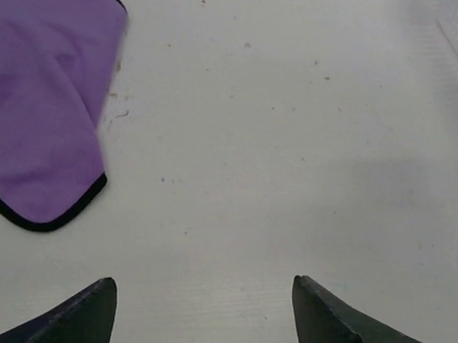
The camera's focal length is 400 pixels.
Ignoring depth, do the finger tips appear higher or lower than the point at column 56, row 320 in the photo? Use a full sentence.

The finger tips are higher in the photo.

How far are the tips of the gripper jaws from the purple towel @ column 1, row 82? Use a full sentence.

Distance from the claw tips to the purple towel is estimated at 401 millimeters.

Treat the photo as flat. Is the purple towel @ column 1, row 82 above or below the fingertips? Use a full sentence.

The purple towel @ column 1, row 82 appears above the fingertips in the photo.

